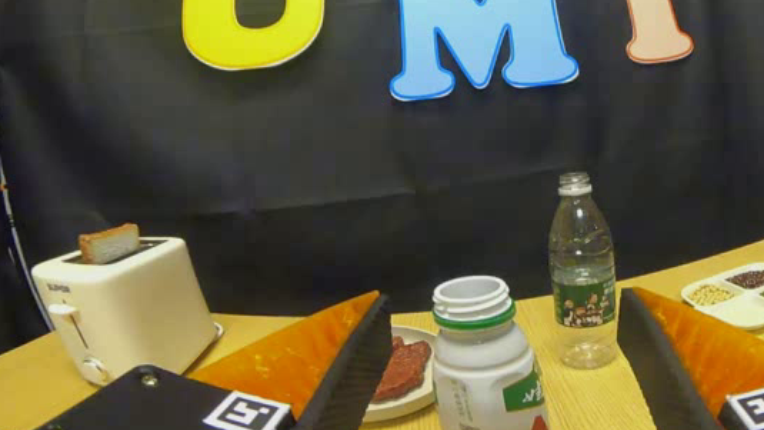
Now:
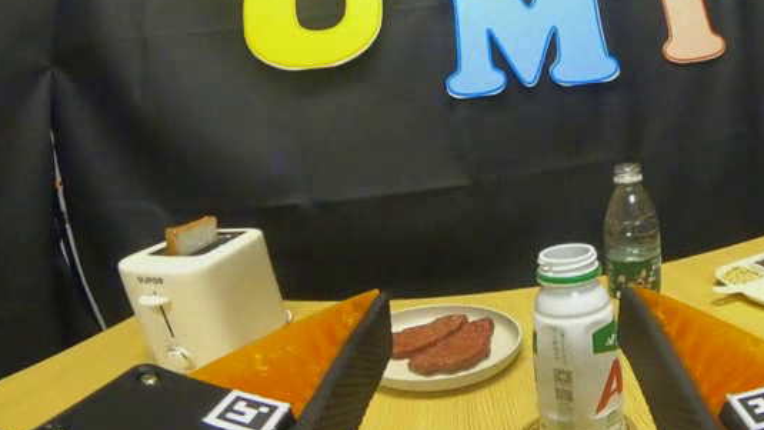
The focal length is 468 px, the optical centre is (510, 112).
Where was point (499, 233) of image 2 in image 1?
[447, 245]
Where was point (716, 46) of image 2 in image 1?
[683, 45]
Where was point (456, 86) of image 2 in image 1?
[400, 88]
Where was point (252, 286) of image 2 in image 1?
[170, 297]
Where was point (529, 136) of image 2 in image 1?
[479, 141]
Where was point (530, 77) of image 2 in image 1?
[481, 79]
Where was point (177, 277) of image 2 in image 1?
[85, 287]
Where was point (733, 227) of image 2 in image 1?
[701, 240]
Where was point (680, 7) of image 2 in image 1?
[645, 5]
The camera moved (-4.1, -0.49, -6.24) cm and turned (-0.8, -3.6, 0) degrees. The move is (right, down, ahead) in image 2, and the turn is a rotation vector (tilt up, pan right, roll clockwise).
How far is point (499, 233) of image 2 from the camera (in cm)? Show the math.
Same point in image 1: (447, 245)
Lens distortion: too large to triangulate
Depth by eye: about 86.8 cm
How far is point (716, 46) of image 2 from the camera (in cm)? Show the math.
Same point in image 1: (683, 45)
Lens distortion: too large to triangulate
Depth by eye: about 102.8 cm
